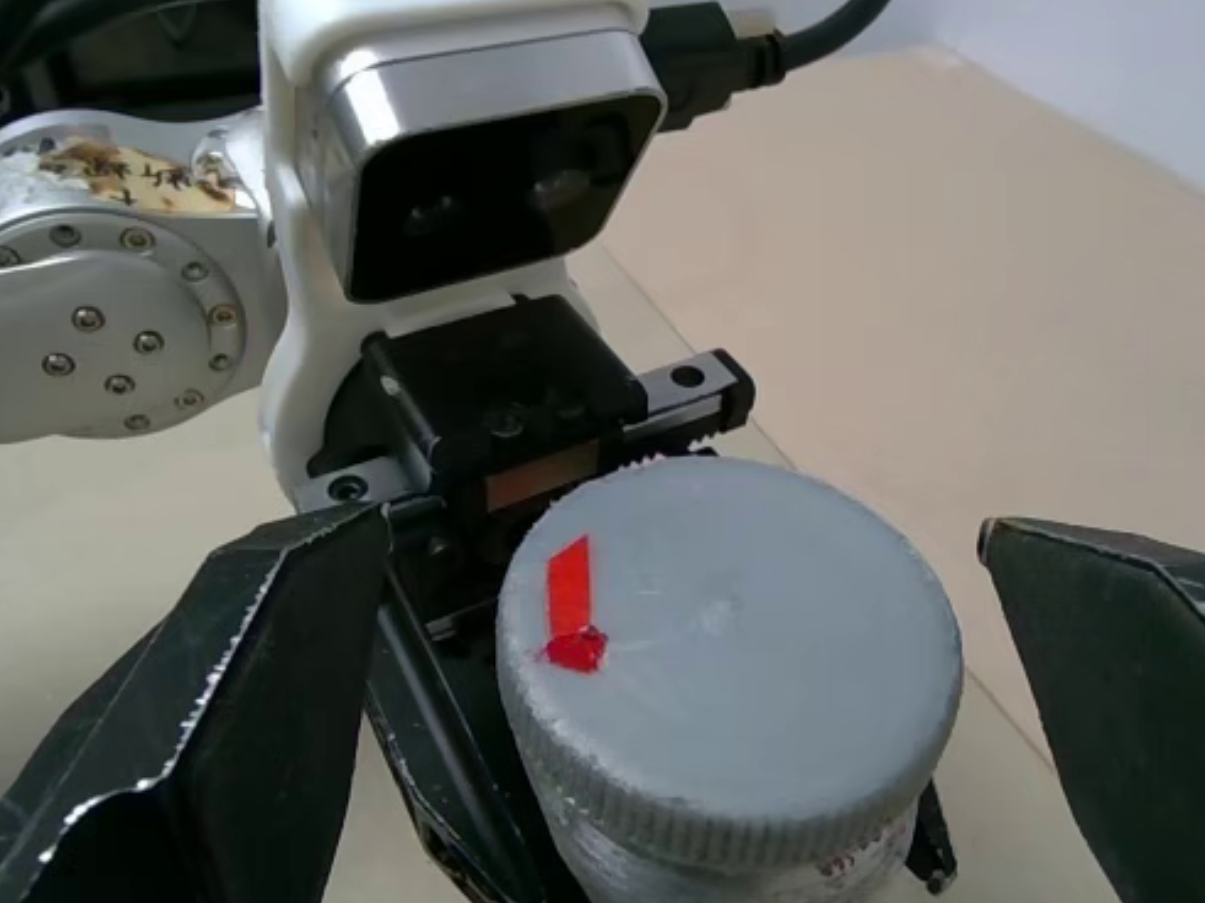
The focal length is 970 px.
In the camera view, does sliding the grey ribbed lid toward the red strip mean moving it left or right? Left
Listing them right to left as the camera sees them, which should I name first, the grey ribbed lid or the red strip? The grey ribbed lid
